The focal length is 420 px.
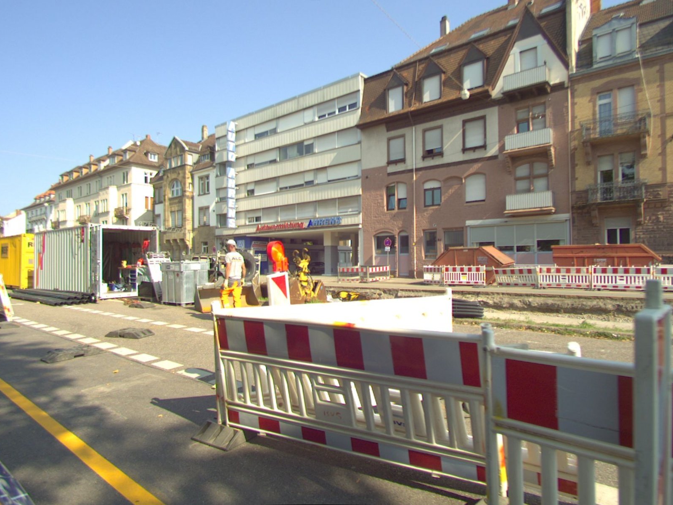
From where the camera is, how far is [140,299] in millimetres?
13818

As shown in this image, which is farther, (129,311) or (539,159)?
(539,159)

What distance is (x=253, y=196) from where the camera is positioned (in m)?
42.6

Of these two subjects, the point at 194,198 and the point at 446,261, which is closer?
the point at 446,261

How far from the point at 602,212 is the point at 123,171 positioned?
2341 inches

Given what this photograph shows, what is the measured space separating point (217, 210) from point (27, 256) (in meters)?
26.8

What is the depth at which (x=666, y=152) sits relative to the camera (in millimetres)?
21955

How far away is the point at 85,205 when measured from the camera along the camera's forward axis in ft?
227

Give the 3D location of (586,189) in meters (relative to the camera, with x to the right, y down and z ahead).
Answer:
(13.68, -3.34, 23.60)

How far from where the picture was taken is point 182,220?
4828cm

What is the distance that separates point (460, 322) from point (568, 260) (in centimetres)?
1514

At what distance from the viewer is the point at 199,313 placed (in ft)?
36.0

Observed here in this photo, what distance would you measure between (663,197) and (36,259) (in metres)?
31.2

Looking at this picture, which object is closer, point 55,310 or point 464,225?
point 55,310

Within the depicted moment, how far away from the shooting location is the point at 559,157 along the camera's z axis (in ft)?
82.1

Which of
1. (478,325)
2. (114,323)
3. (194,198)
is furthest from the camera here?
(194,198)

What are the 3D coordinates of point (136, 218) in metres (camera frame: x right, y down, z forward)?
(-28.82, -4.73, 59.06)

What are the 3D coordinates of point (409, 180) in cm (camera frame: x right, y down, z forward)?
(536, -511, 3099)

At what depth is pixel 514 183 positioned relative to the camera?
26568 mm

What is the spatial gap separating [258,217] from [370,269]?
1592 centimetres

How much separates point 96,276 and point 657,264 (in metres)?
22.2

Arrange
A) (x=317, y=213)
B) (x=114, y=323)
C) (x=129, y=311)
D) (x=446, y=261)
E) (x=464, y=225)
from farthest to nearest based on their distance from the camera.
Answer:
1. (x=317, y=213)
2. (x=464, y=225)
3. (x=446, y=261)
4. (x=129, y=311)
5. (x=114, y=323)

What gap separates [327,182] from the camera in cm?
3615
